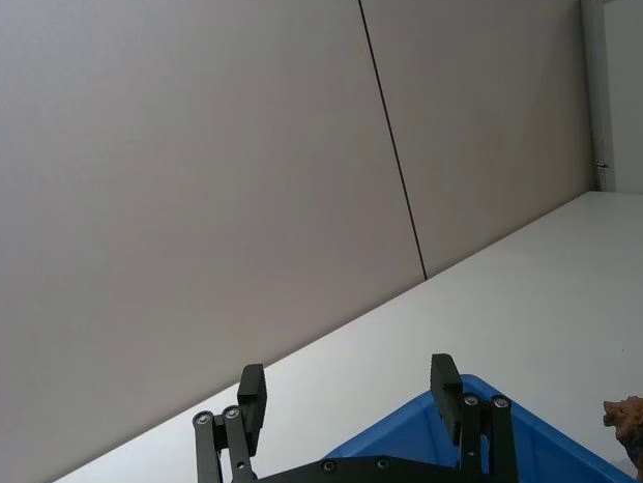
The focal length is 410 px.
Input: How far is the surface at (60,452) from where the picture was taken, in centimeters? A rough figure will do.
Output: Close to 43 cm.
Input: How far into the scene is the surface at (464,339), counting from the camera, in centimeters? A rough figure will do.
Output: I'd say 49 cm.
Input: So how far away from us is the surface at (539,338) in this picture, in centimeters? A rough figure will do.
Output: Estimated at 45 cm.
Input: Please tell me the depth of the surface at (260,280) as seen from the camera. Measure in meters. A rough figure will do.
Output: I'd say 0.51 m.
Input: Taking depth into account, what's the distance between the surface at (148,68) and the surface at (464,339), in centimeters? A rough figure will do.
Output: 47 cm
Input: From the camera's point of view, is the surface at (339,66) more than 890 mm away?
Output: no
